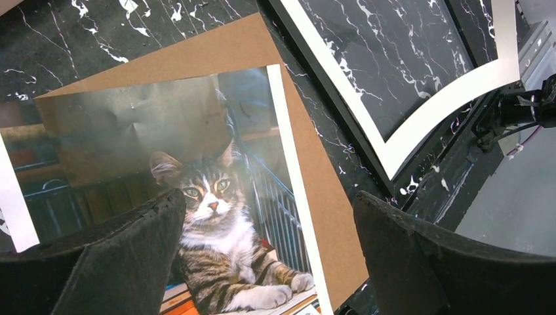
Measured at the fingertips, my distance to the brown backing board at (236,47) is 245 mm.
